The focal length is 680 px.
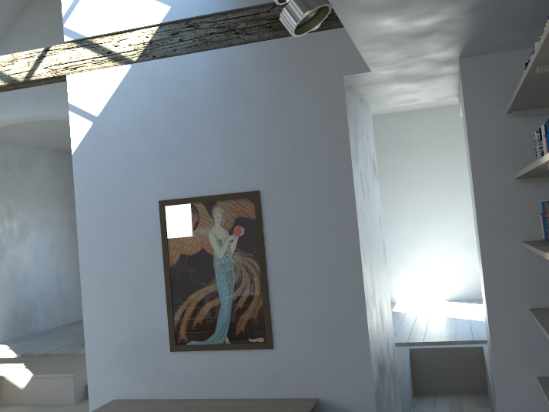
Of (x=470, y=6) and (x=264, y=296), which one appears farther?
(x=264, y=296)

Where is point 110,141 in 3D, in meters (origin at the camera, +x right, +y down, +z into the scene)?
(-1.18, -0.47, 4.86)

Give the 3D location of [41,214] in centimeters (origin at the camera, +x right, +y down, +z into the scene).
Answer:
(-379, 14, 1093)

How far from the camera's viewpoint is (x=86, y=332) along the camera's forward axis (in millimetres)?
4894

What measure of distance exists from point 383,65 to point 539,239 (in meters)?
1.39

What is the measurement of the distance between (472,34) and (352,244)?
148 centimetres

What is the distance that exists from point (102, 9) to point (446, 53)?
2476mm

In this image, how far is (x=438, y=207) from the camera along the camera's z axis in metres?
10.5

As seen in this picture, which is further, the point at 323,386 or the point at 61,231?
the point at 61,231

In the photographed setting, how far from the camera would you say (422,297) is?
10.6 m

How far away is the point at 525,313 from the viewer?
4158 millimetres

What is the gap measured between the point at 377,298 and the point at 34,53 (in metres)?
3.15

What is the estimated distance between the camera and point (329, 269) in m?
4.45

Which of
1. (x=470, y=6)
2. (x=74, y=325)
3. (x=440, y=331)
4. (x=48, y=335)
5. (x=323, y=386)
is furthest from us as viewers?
(x=74, y=325)

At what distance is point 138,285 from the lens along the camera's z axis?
4794 millimetres

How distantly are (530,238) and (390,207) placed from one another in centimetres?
658

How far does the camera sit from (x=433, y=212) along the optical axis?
10571 mm

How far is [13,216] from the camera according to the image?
10.2 metres

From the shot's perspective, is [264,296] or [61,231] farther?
[61,231]

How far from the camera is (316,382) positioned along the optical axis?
4468mm

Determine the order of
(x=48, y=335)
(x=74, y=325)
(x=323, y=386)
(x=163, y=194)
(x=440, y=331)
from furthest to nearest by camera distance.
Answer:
(x=74, y=325)
(x=48, y=335)
(x=440, y=331)
(x=163, y=194)
(x=323, y=386)

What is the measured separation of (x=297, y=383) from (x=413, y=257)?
646 centimetres

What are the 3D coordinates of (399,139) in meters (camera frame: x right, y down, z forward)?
(1.93, -1.04, 10.70)
